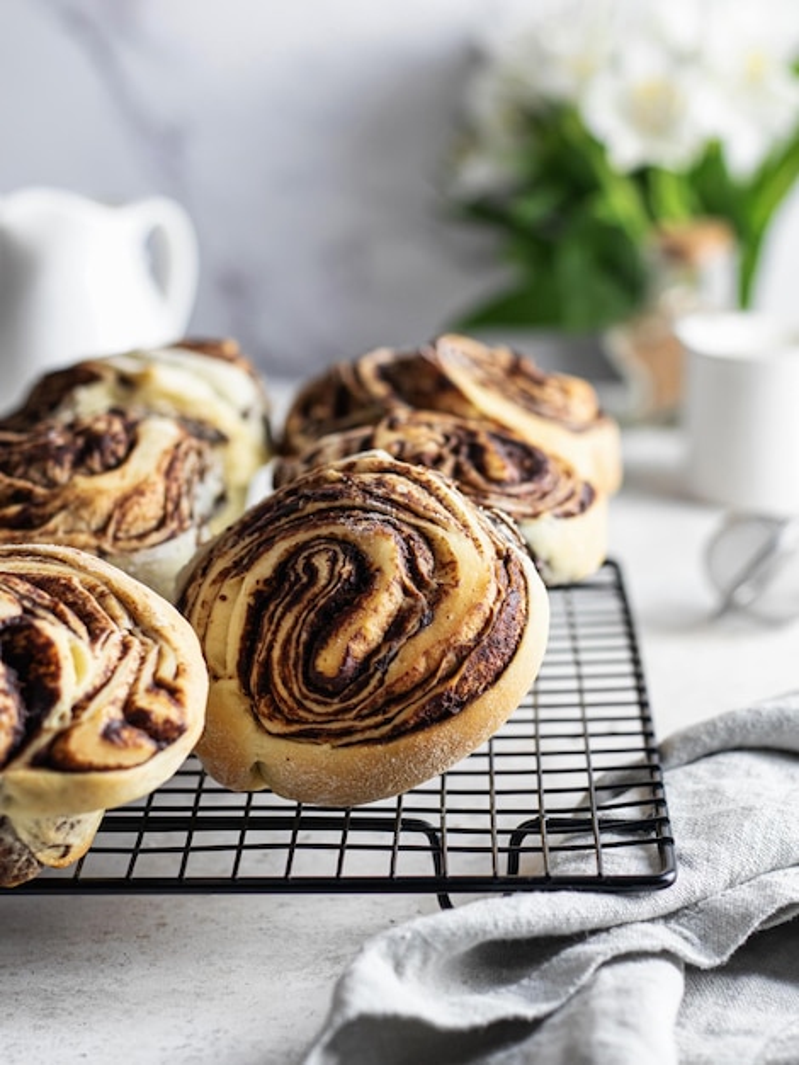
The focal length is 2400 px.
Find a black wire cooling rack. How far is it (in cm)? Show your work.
Position in the image: (449, 822)
Edges: (16, 888), (653, 746)
Span in the image = √((653 - 16)² + (888 - 746)²) = 653 px
Actual span ≈ 18.9 cm
Distance from the camera = focal length × actual span / span in the image = 2400 × 18.9 / 653 = 69.5 cm
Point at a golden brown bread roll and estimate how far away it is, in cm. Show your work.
Position in the image: (361, 633)
Edges: (198, 746), (514, 528)
Span in the image = √((514 - 198)² + (746 - 528)²) = 384 px
Actual span ≈ 10.6 cm
Distance from the camera = focal length × actual span / span in the image = 2400 × 10.6 / 384 = 66.2 cm
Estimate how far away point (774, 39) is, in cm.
101.1
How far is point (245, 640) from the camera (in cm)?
67.1
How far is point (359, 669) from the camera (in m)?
0.655
